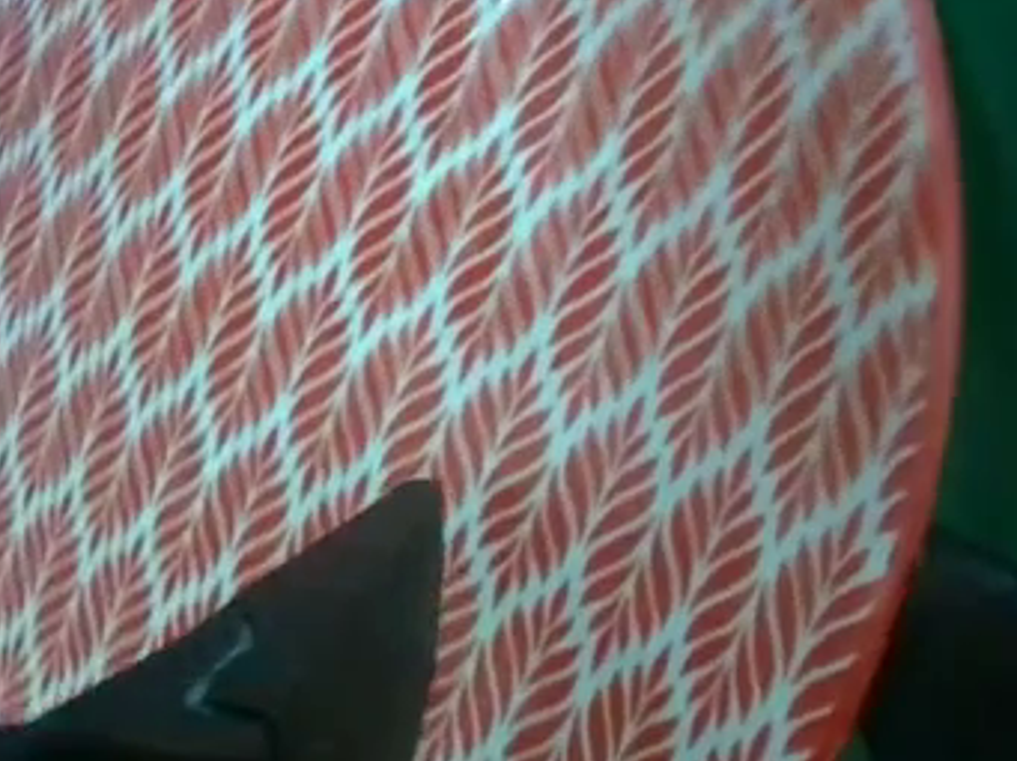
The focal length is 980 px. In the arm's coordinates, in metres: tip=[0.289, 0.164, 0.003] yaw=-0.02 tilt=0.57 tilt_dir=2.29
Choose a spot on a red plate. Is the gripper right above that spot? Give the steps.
Red plate: pixel (308, 246)
Going straight down, the gripper lands at: (662, 518)
Offset right in the image ≈ -0.042 m
Offset up in the image ≈ 0.032 m
Image right, in the arm's axes = (cos(yaw), sin(yaw)) = (cos(-0.02), sin(-0.02)) = (1.000, -0.020)
Image up, in the arm's axes = (-sin(yaw), cos(yaw)) = (0.020, 1.000)
Move = offset right × image right + offset up × image up = -0.042 × (1.000, -0.020) + 0.032 × (0.020, 1.000) = (-0.041, 0.033) m
Target = tip + move = (0.289, 0.164) + (-0.041, 0.033) = (0.248, 0.197) m
Distance to move = √((-0.041)² + 0.033²) = 0.053 m
Lined up (within 0.02 m)? 0.053 ≥ 0.02, so no
